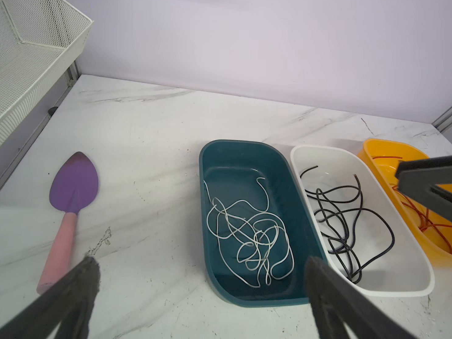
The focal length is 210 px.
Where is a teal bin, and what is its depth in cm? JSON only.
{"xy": [233, 161], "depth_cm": 41.6}
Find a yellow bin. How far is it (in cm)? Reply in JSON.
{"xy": [396, 149], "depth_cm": 48.0}
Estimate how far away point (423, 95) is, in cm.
64.2
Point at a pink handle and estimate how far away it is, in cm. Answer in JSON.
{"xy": [55, 270], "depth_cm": 24.6}
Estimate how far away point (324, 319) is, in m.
0.08
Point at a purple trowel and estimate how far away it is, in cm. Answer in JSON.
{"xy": [75, 183], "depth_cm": 34.7}
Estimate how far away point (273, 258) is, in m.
0.32
